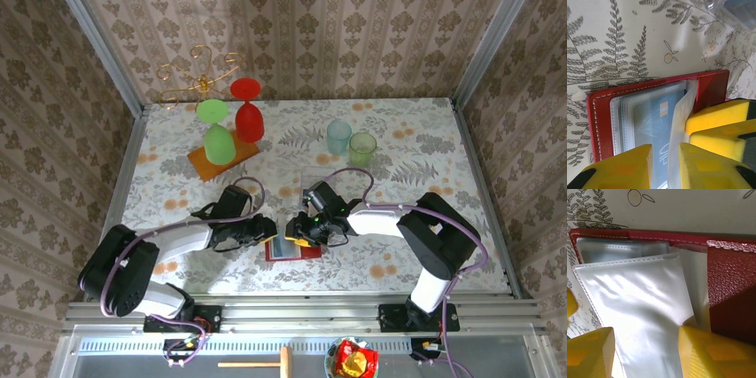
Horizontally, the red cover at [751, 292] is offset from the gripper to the right.
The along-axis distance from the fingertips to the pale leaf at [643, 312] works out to 0.5 in.
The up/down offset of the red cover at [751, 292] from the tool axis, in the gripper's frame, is 1.4 in up.
